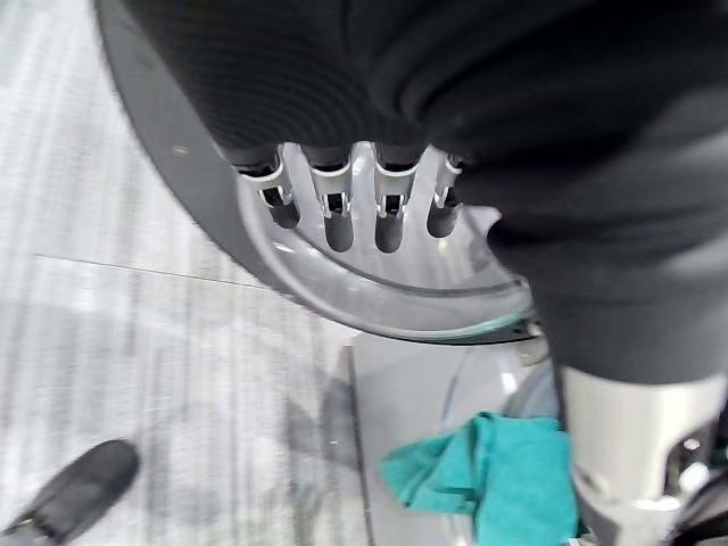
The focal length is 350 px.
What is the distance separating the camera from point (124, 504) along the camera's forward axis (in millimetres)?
452

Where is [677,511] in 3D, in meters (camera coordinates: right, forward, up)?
(0.095, 0.110, -0.067)

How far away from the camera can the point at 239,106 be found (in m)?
0.078

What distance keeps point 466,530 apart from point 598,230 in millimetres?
459

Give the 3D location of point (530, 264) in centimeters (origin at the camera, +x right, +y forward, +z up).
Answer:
(3.3, 7.5, 0.6)

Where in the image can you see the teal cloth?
[501, 471]

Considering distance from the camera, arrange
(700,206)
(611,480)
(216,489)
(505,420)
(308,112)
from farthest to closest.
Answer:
1. (216,489)
2. (505,420)
3. (611,480)
4. (308,112)
5. (700,206)

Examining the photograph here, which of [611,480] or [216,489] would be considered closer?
[611,480]

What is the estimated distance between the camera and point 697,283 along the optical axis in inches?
2.58

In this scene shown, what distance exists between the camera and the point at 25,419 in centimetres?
43.6

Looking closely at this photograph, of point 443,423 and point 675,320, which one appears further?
point 443,423

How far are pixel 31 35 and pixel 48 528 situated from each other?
0.777 meters

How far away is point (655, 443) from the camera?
0.089m

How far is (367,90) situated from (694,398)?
0.325ft

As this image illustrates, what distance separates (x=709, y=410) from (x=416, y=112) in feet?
0.323

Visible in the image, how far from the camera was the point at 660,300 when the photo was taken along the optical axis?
0.225 ft

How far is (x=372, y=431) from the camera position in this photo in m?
0.621

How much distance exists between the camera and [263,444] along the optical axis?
0.567 m
